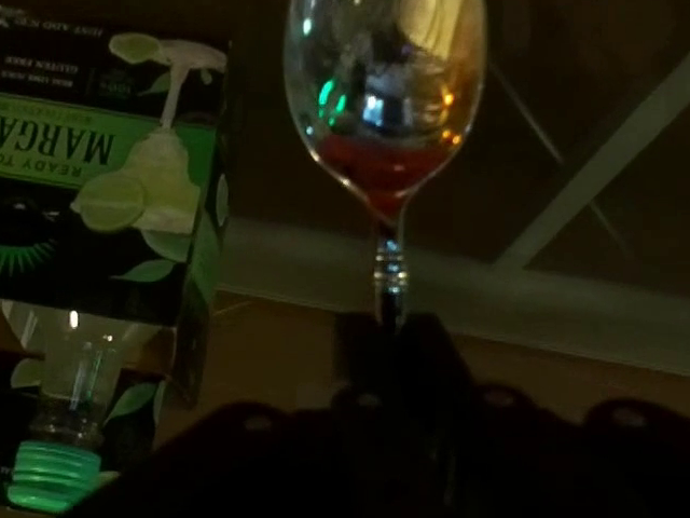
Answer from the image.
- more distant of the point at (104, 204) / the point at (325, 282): the point at (325, 282)
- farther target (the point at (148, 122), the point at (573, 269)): the point at (573, 269)
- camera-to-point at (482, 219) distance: 416 millimetres
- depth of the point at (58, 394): 259 millimetres
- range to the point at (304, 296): 510 millimetres
